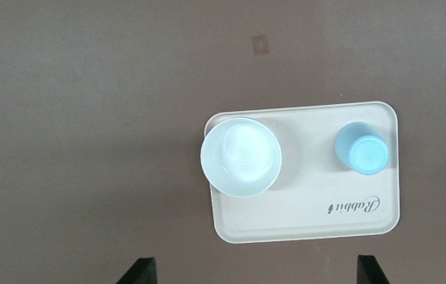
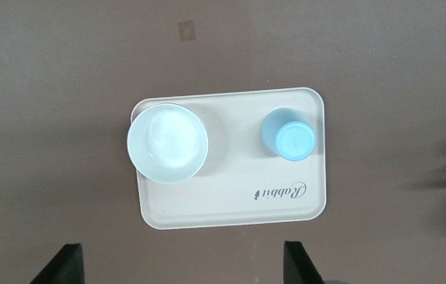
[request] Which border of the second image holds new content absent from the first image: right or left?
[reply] right
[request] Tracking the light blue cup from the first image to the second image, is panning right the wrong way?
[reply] yes
